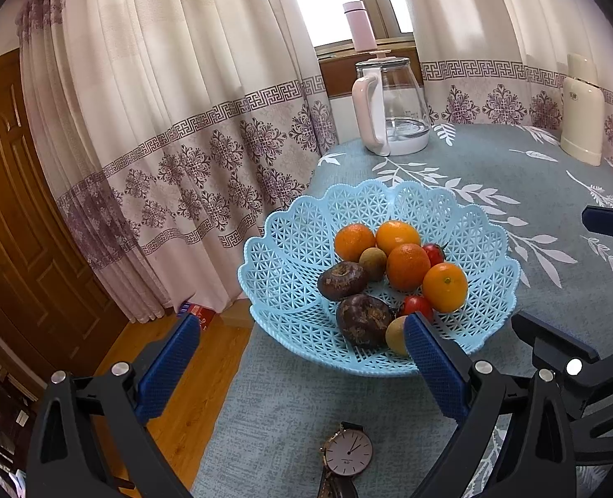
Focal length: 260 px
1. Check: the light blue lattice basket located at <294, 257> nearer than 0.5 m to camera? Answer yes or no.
yes
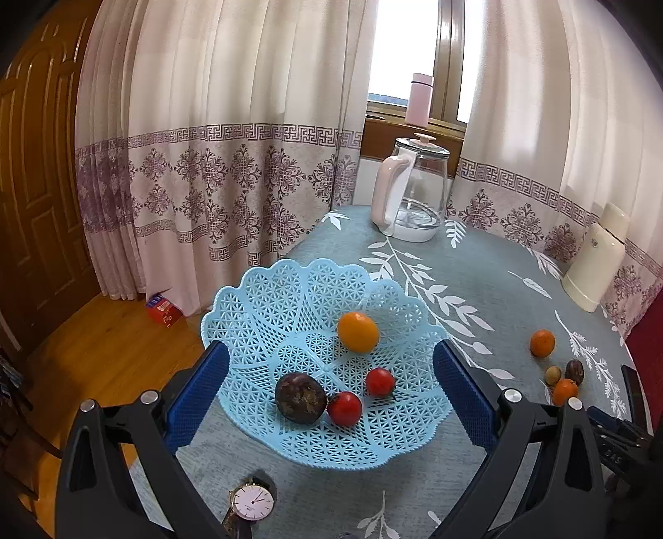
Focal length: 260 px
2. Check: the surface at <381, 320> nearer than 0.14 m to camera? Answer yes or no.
no
